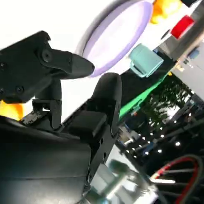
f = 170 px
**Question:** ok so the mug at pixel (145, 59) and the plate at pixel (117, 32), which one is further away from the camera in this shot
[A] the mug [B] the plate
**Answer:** [A]

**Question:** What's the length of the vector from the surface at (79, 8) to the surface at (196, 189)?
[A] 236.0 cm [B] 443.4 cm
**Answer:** [B]

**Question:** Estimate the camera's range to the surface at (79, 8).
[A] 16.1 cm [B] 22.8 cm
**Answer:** [B]

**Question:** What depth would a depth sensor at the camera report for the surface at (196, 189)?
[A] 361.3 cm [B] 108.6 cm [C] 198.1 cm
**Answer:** [A]

